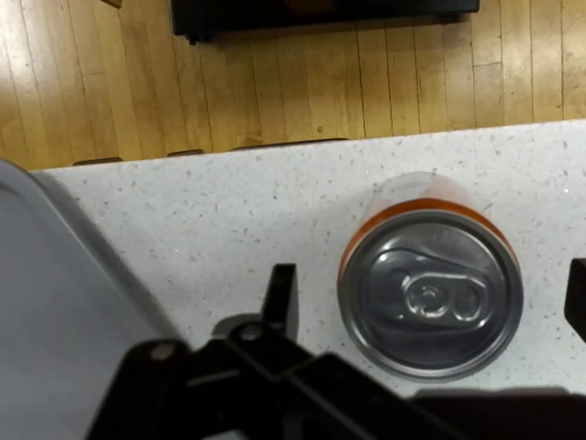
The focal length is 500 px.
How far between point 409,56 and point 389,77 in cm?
5.8

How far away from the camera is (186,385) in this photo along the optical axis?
104mm

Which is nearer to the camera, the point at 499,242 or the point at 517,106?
the point at 499,242

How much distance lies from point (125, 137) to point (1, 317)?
0.965m

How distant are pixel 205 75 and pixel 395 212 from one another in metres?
1.066

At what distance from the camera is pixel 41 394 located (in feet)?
1.009

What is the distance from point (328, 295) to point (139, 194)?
0.371 ft

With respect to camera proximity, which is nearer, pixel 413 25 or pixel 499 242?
pixel 499 242

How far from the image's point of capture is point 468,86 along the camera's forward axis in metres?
1.021

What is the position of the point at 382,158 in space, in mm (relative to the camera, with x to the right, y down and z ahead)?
(44, -30, 242)

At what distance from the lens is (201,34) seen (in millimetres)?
1064

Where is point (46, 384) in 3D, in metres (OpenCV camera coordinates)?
(-0.143, 0.096, 0.306)

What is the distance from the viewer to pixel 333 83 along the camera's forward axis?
1080 mm

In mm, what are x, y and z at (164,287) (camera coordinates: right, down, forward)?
(-69, 37, 281)

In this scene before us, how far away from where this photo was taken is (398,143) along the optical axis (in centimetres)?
23.9

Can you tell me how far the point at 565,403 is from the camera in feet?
0.283

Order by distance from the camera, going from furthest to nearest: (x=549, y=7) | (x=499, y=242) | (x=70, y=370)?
(x=549, y=7) > (x=70, y=370) > (x=499, y=242)

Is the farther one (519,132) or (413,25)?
(413,25)

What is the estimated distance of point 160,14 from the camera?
44.66 inches

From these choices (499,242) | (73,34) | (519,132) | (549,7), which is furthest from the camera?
(73,34)

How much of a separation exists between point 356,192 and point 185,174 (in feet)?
0.294

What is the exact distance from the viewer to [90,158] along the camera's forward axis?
1.241 m

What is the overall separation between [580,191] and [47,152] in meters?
1.271
